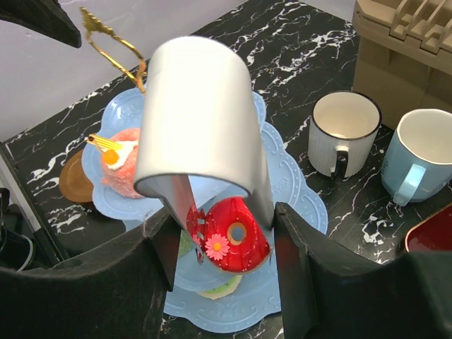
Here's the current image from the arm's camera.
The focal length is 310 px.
Should a person facing the camera turn left to look at the red tray at pixel (443, 233)?
Options: no | yes
-> yes
Should a rope on the red tray at pixel (443, 233) be pulled rightwards to centre it in the frame?
Options: yes | no
-> no
